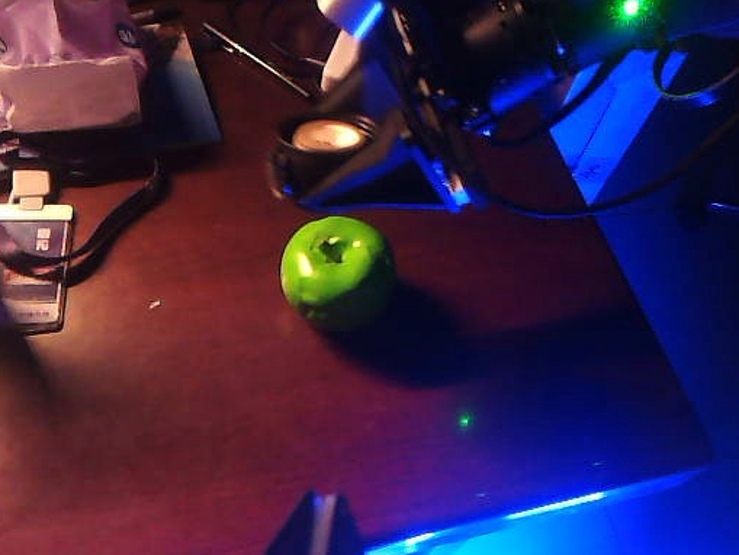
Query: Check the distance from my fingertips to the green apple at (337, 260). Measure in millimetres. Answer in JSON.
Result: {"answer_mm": 351}
